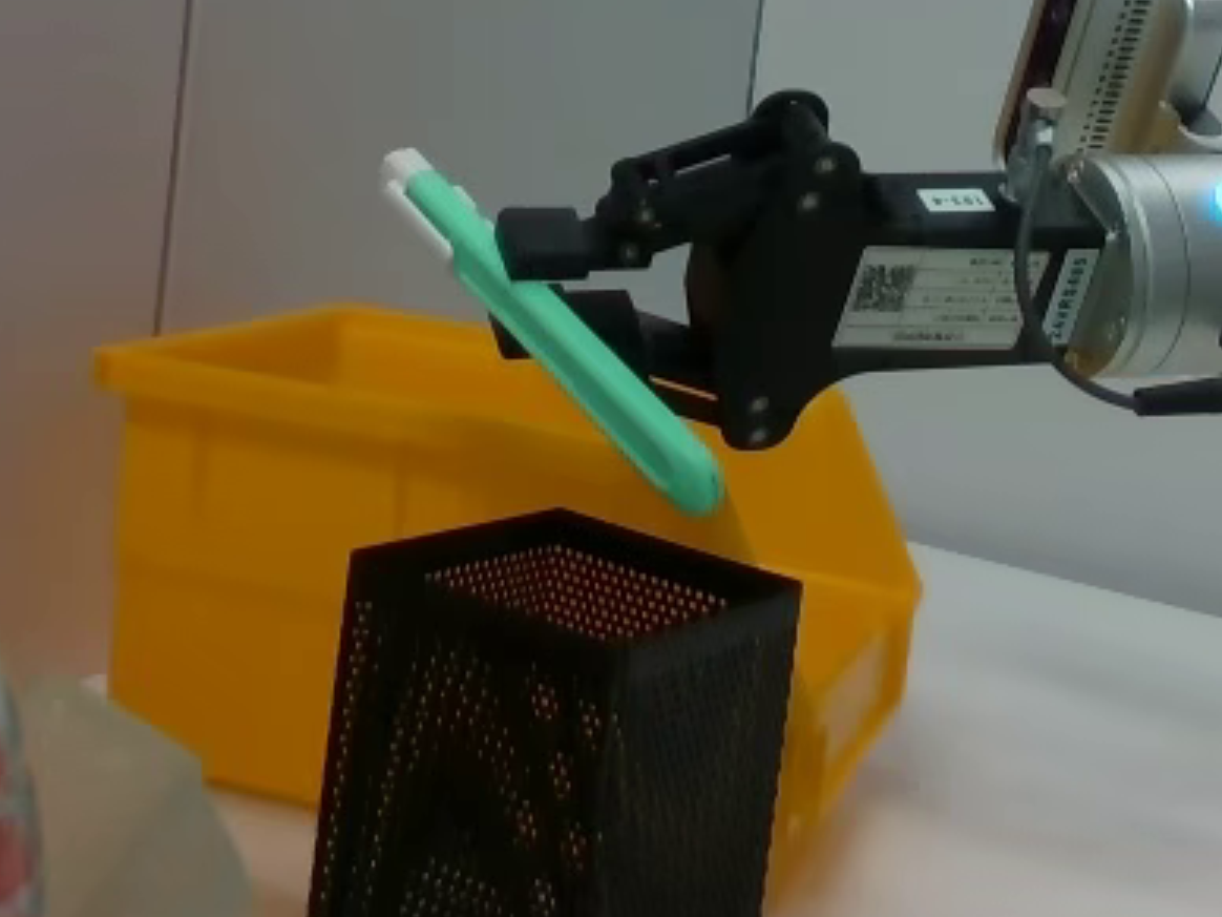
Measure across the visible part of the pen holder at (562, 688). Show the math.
Physical size ≈ 9.7 cm
Edges: (334, 707), (779, 754)
Size in the image = √((779 − 334)² + (754 − 707)²) = 447 px
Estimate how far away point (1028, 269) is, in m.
0.494
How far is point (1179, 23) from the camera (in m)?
0.513
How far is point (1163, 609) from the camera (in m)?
0.869
